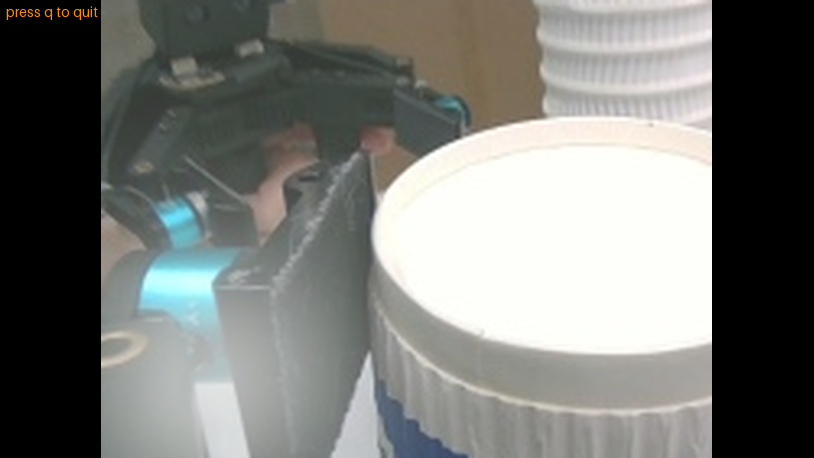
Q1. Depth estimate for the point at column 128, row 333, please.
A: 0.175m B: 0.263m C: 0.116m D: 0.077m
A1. D

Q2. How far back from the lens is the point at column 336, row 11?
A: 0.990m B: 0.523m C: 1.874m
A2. C

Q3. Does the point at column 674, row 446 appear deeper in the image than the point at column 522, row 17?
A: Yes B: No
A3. B

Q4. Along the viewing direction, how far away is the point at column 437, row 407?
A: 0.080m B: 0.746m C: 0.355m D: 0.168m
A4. A

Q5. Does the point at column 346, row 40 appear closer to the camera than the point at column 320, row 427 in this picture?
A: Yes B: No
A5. B

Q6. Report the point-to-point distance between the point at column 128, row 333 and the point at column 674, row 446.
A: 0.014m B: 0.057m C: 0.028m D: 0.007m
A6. B

